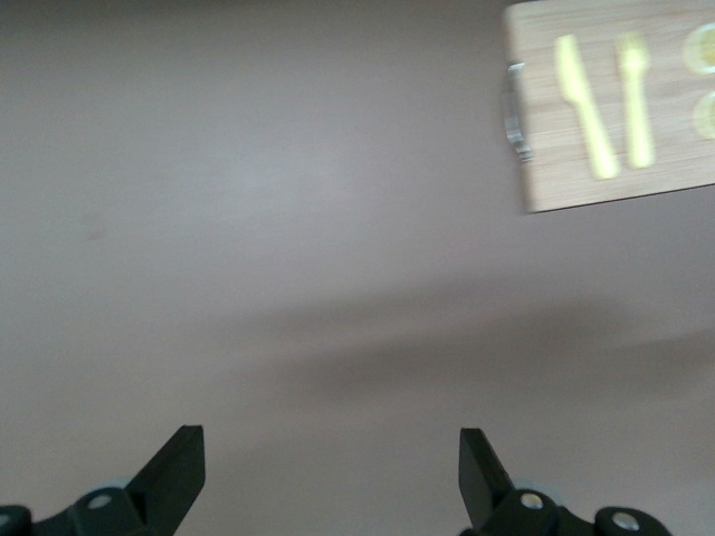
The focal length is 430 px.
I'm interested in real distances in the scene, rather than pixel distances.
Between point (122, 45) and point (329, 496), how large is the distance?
57.3cm

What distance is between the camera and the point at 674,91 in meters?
0.527

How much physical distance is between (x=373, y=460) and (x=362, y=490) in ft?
0.137

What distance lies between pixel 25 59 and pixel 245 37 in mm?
229

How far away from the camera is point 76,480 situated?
1.644ft

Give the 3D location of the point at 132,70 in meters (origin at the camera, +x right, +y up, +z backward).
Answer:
(-0.248, 0.219, -0.465)

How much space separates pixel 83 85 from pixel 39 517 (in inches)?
19.29

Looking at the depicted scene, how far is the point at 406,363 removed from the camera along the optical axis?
1.746 feet

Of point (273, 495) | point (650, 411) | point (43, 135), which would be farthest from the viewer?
point (650, 411)

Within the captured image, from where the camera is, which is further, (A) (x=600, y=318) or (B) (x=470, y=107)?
(A) (x=600, y=318)

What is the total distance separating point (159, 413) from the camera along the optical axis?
504mm

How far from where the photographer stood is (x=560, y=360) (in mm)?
555

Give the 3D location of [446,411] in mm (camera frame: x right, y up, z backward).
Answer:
(107, -175, -544)

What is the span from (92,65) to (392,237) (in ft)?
1.236

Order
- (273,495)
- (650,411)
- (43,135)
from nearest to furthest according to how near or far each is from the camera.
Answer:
(43,135)
(273,495)
(650,411)

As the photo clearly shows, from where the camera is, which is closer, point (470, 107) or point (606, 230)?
point (470, 107)

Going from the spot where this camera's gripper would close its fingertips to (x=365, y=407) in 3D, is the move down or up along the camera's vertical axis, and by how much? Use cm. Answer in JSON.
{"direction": "down", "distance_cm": 10.3}

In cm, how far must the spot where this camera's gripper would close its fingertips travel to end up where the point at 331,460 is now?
40.7

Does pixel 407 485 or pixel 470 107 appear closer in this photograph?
pixel 470 107

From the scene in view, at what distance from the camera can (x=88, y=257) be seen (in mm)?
478

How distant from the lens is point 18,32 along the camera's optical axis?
450 millimetres

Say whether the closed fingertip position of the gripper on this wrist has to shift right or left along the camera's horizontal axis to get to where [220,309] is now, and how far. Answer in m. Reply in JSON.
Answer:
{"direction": "left", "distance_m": 0.152}

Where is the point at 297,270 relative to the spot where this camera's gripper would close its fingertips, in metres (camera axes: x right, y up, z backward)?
(-0.063, 0.065, -0.342)

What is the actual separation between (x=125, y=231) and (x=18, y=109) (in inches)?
6.46

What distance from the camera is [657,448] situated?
584mm

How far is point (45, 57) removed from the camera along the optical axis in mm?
454

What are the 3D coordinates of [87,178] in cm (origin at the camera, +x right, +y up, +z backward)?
(-29.9, 10.4, -47.0)
